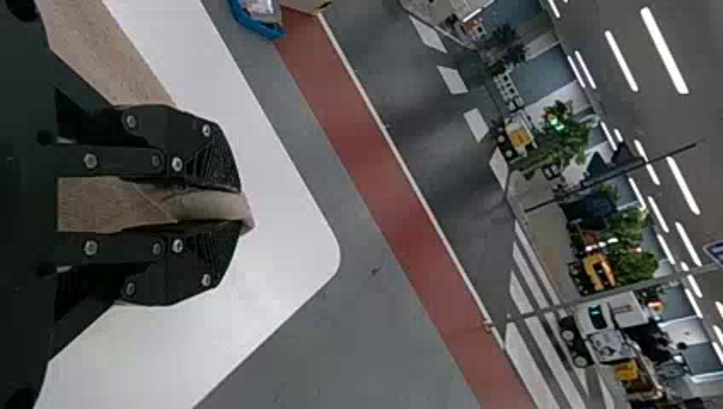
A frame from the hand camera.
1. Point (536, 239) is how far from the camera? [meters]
about 6.506 m
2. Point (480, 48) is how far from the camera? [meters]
about 12.950 m
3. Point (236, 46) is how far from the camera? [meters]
about 1.832 m
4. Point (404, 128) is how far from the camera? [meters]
about 3.444 m
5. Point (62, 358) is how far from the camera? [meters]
about 0.198 m
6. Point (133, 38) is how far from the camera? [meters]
about 0.327 m
